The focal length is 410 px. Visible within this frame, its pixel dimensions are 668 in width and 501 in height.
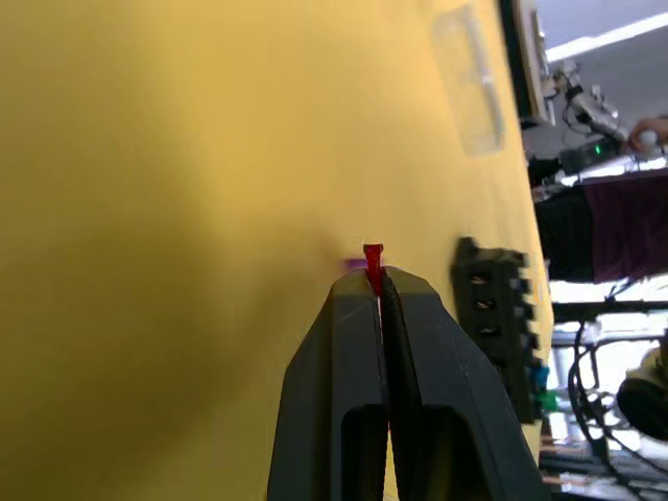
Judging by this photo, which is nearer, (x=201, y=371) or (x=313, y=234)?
(x=201, y=371)

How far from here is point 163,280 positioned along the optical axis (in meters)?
0.076

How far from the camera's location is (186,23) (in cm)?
9.2

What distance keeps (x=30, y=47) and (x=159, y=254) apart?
0.126 ft

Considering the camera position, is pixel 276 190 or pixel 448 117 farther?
pixel 448 117

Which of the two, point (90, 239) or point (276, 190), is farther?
point (276, 190)

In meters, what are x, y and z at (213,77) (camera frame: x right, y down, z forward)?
(-0.028, -0.039, 0.096)

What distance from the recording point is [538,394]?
0.207m

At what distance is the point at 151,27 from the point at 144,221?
0.041 meters

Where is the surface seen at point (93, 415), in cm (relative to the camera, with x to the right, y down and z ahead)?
(-3.8, 2.7, 6.4)

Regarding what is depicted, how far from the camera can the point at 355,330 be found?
7.0 centimetres

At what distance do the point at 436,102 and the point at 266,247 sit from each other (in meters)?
0.181

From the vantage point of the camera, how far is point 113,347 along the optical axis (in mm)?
68

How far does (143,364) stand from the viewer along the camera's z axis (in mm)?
70

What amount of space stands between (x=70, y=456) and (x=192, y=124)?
65mm

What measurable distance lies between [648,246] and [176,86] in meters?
1.447

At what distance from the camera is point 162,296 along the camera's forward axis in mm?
75

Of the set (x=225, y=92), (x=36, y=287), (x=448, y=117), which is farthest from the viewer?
(x=448, y=117)

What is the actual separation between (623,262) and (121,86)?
146.3 centimetres

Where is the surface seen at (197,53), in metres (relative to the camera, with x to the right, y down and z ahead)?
(-0.030, -0.043, 0.093)

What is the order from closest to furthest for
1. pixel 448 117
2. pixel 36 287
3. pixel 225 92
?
pixel 36 287
pixel 225 92
pixel 448 117

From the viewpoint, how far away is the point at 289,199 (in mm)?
110

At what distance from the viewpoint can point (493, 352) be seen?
21.6cm
